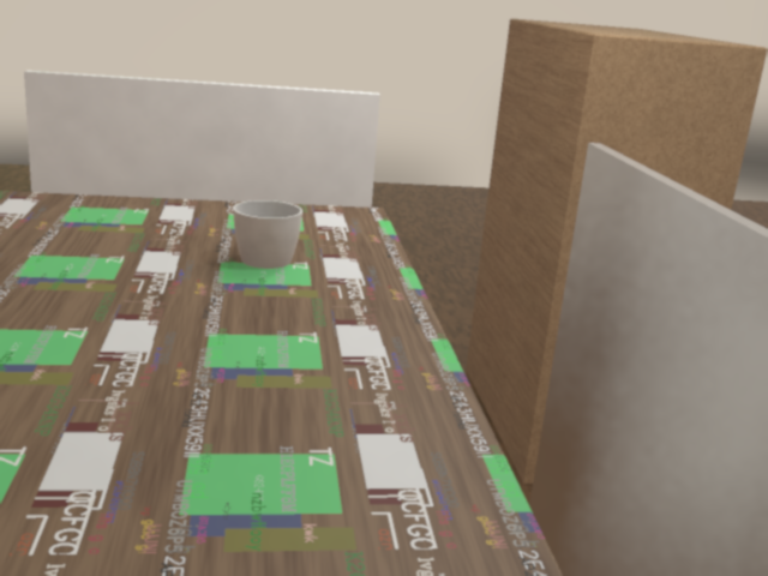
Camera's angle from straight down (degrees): 70°
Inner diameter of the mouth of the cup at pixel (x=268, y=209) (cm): 7.9 centimetres
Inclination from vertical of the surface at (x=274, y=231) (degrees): 5°
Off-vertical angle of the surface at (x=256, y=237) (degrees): 8°
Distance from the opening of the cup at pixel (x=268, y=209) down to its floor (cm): 6.2 centimetres
